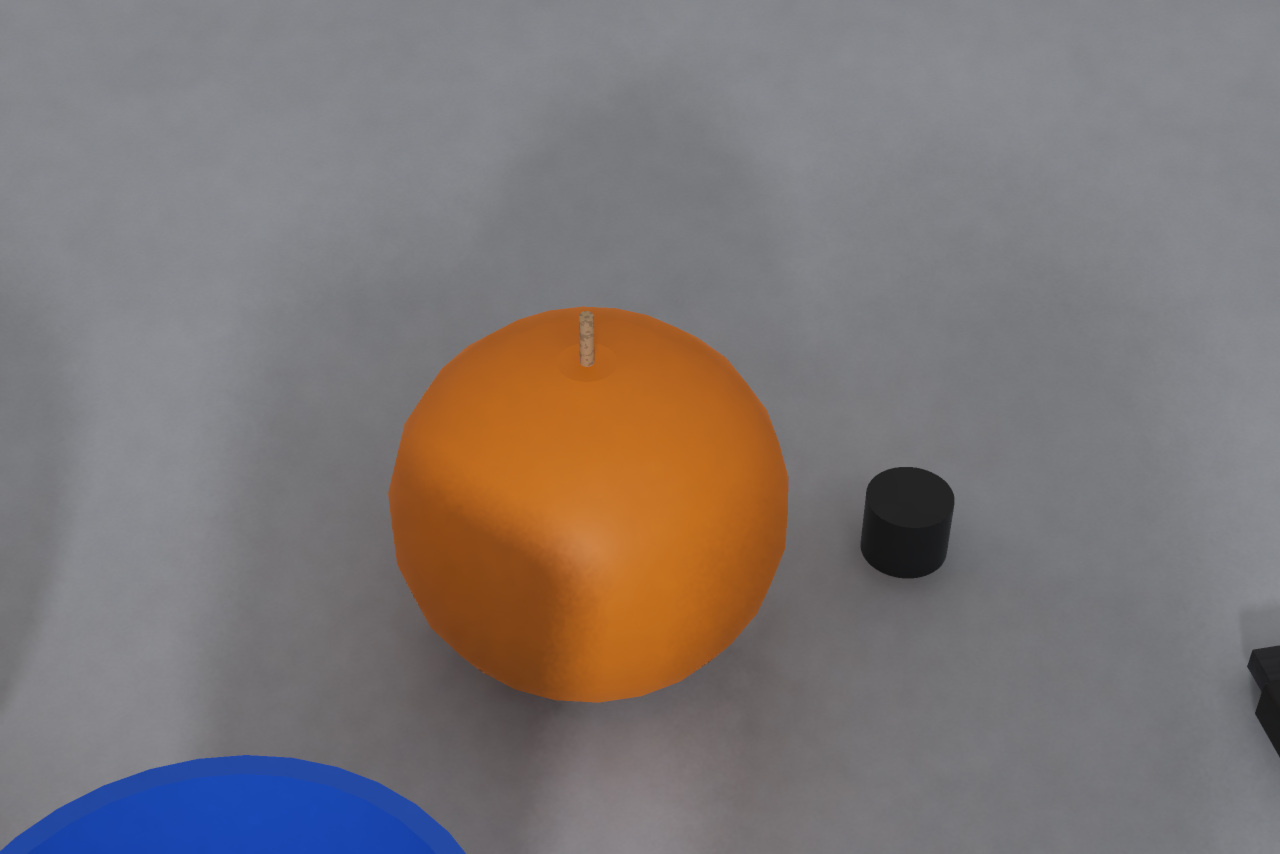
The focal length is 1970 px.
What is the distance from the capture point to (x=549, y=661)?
0.34 meters

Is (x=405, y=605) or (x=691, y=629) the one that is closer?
(x=691, y=629)

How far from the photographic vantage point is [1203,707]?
1.208 feet

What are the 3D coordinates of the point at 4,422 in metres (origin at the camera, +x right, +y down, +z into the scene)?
(-0.138, -0.001, 0.426)

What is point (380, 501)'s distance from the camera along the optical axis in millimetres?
408

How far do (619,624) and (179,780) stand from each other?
101 millimetres

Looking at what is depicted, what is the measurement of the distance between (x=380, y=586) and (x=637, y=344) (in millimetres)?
83

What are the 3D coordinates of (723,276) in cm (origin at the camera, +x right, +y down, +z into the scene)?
(2.0, -3.6, 46.6)

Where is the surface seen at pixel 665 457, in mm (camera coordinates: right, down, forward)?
(4, 5, 329)

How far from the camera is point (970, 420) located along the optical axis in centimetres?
42.8

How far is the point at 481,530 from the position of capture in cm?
32.9

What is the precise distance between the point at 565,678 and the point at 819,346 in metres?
0.14

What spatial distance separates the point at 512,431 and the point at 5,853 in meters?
0.12

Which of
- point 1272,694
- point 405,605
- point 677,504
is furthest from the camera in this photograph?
point 405,605

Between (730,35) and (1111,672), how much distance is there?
0.794ft

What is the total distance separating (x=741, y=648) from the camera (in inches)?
14.91

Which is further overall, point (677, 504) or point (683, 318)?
point (683, 318)

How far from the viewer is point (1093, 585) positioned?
0.39 metres

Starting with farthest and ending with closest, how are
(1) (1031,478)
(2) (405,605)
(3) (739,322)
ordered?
1. (3) (739,322)
2. (1) (1031,478)
3. (2) (405,605)

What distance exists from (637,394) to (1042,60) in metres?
0.25

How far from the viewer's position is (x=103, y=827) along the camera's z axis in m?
0.24

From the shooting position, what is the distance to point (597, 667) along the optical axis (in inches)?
13.22
